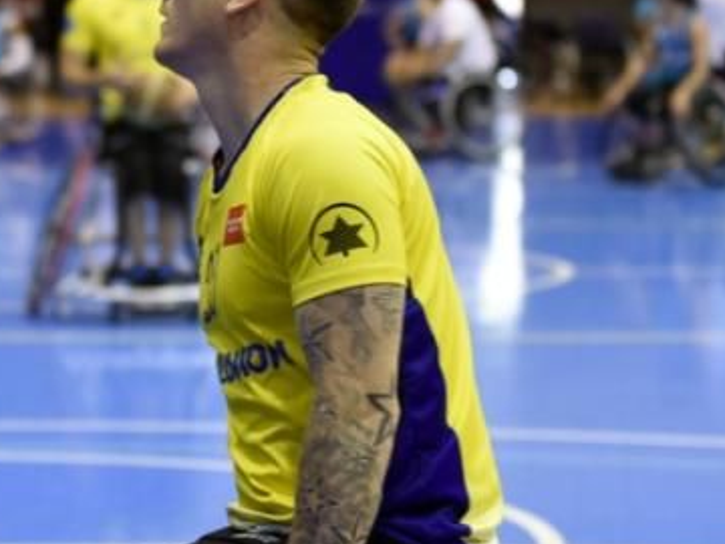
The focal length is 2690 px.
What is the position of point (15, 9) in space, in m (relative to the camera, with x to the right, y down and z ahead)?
(-2.71, -2.05, 20.88)

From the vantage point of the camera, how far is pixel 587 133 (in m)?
19.7

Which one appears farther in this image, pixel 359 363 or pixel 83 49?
pixel 83 49

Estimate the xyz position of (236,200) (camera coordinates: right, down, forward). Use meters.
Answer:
(-0.14, -0.08, 2.96)

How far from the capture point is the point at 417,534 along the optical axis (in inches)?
118

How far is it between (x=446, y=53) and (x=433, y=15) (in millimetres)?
495

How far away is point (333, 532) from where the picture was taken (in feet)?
9.23

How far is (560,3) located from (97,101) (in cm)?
1563

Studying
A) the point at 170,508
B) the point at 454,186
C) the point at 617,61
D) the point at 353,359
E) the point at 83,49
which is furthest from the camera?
the point at 617,61

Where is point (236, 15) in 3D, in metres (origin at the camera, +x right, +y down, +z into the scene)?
(-0.14, -0.29, 3.00)

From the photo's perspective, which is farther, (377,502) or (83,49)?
(83,49)

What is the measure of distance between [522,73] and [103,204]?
9271mm

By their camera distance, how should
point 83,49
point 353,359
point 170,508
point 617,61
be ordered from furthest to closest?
1. point 617,61
2. point 83,49
3. point 170,508
4. point 353,359

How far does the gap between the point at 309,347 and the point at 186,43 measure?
1.31ft

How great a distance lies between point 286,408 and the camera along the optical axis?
3010 millimetres

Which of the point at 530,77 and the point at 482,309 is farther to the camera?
the point at 530,77

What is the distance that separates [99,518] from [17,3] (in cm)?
1499

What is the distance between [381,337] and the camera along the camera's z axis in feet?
9.31

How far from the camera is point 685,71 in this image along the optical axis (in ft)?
50.5

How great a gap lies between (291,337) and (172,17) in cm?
39

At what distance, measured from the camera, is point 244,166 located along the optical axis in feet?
9.71

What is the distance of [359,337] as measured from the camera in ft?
9.29

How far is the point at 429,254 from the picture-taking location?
9.83 ft
